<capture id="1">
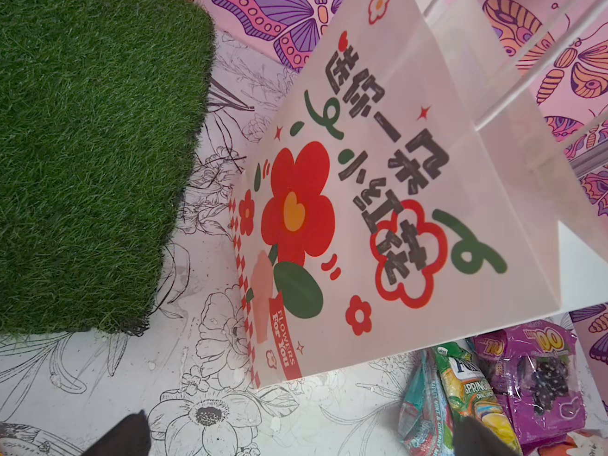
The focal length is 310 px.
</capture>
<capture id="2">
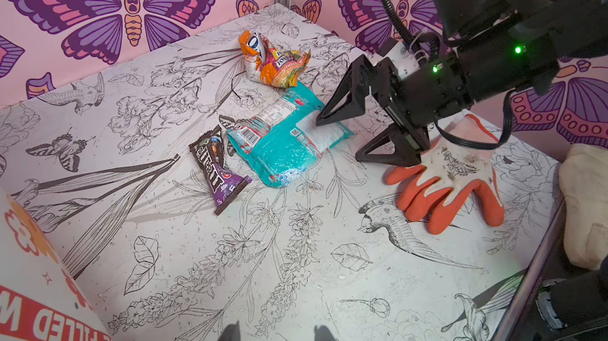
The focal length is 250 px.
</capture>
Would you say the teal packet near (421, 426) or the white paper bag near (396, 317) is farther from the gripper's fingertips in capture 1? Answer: The teal packet
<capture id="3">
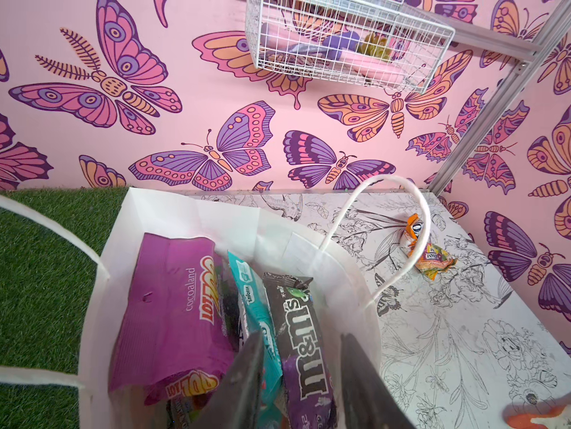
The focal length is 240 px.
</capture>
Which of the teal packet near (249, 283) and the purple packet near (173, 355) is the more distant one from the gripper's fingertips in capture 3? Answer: The teal packet
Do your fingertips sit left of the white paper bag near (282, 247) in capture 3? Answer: No
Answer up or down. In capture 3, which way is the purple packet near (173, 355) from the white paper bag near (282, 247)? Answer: Down
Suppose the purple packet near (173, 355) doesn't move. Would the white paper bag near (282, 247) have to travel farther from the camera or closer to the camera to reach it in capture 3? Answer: Closer
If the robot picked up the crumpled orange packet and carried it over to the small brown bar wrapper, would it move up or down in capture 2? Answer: Down
